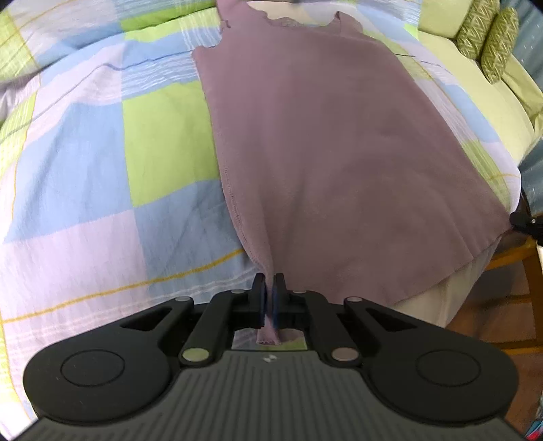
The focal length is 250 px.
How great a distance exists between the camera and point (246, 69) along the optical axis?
250 millimetres

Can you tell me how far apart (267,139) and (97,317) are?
20.5cm

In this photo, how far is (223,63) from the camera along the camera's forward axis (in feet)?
0.83

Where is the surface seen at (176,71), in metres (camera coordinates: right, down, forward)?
(-0.116, -0.181, 0.252)

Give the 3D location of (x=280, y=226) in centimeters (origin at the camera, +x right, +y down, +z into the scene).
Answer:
(0.5, 0.3, 18.2)

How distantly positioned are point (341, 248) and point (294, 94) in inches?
6.55

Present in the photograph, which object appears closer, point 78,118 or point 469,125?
point 78,118

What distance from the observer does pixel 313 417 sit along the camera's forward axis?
1.57 inches

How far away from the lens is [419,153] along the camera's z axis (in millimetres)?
241

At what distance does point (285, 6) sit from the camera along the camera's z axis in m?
0.34

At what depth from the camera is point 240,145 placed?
0.21 meters

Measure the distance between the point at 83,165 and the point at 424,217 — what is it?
33.1 cm

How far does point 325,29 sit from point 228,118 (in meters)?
0.28

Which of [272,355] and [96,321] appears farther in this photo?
[96,321]

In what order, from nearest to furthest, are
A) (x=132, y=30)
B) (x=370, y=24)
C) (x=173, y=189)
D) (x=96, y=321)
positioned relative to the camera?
(x=96, y=321), (x=173, y=189), (x=132, y=30), (x=370, y=24)

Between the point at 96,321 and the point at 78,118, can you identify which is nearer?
the point at 96,321

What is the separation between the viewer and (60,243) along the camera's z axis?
16.4 centimetres

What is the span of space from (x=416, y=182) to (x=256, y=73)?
0.679 feet

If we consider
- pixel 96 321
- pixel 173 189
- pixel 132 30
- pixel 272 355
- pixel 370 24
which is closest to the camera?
pixel 272 355

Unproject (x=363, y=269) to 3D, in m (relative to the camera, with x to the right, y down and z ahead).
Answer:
(0.068, 0.036, 0.180)

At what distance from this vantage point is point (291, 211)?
0.19 m

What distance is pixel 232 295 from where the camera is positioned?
102 millimetres

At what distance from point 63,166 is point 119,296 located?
152mm
